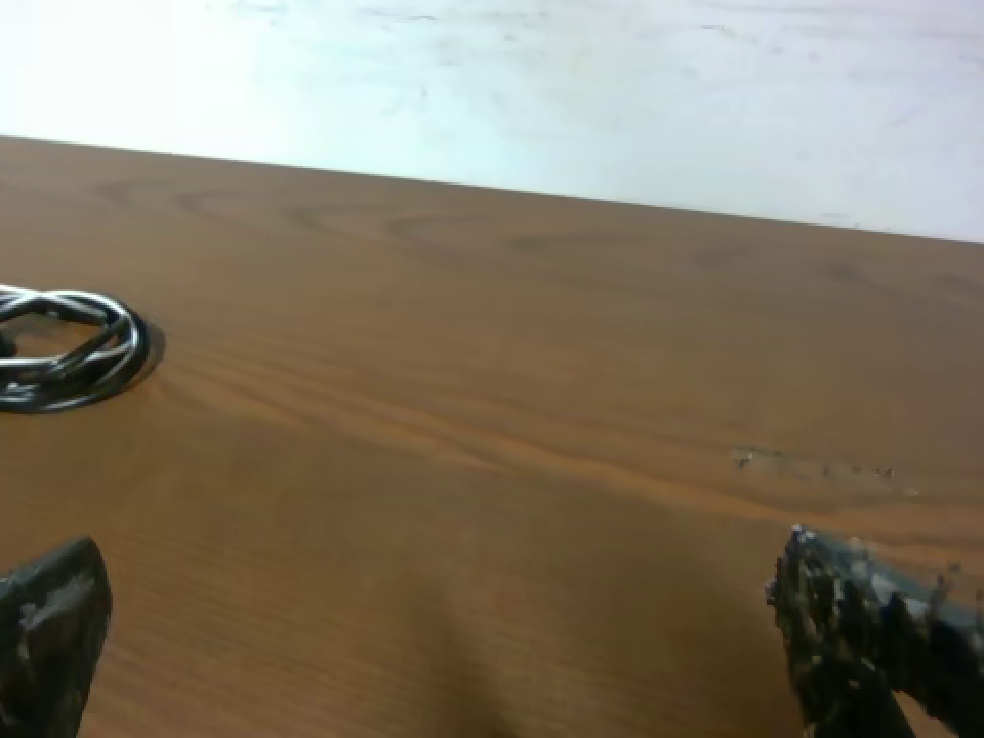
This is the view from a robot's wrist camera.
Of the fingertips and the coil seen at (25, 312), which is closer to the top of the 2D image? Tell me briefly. The coil seen at (25, 312) is nearer the top of the 2D image than the fingertips.
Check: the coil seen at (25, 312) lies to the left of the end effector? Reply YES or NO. YES
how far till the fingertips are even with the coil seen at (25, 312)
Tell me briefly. Something like 305 millimetres.
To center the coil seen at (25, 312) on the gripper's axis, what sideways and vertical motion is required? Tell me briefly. Move the gripper 247 millimetres left and 66 millimetres down.
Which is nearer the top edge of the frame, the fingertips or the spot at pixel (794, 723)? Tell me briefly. The fingertips are closer to the top edge than the spot at pixel (794, 723).
